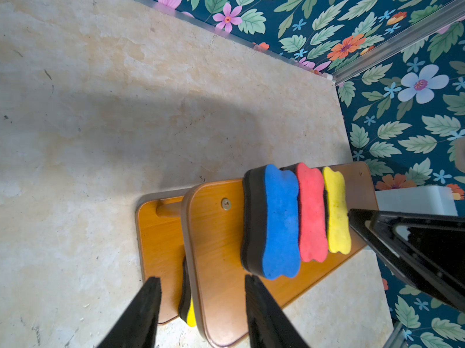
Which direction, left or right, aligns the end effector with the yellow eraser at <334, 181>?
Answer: Right.
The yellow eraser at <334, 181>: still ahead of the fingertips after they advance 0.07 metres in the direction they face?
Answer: Yes.
